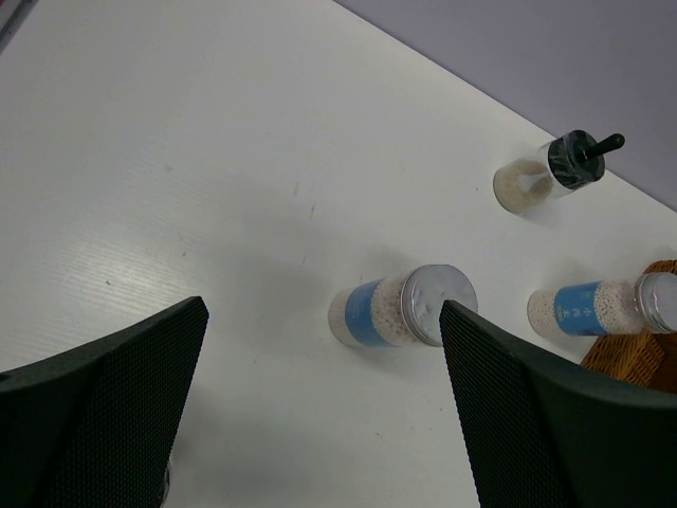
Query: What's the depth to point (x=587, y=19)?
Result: About 44.3 cm
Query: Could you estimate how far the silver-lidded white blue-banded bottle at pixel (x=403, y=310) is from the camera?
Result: About 28.1 cm
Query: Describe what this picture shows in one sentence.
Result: Two dark gripper fingers reach over a white surface holding two blue-banded jars of pale beads or grains, a small clear container with a black top, and part of a brown basket.
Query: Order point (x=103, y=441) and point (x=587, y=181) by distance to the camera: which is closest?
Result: Point (x=103, y=441)
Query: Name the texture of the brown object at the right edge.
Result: Woven, like wicker
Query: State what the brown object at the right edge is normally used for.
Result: It is normally used for holding or carrying things.
